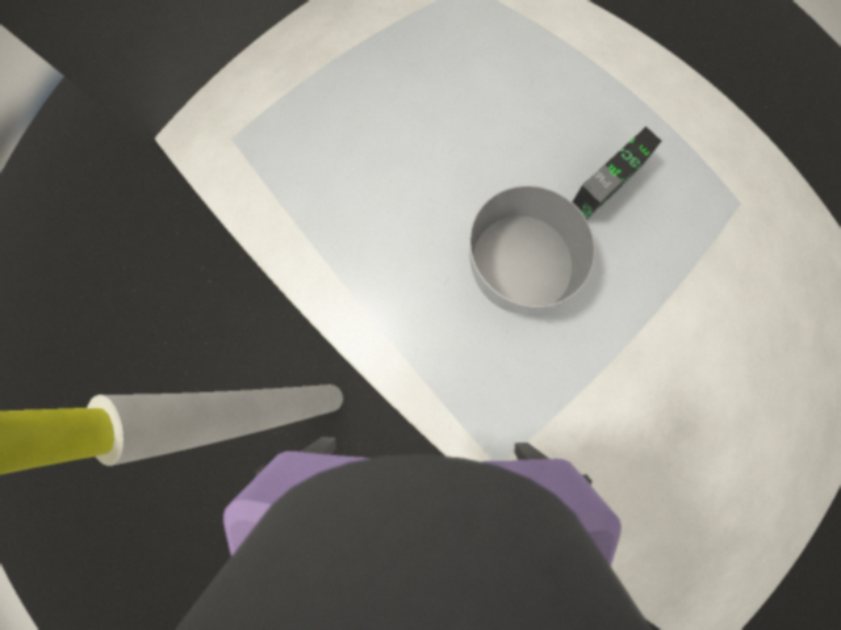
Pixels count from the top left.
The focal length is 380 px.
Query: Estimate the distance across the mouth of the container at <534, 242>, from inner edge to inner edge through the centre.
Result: 9.8 cm
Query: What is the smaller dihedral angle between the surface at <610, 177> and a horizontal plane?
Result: 1 deg
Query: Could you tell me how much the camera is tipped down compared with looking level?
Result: 79 deg
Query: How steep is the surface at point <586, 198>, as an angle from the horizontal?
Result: 89 deg
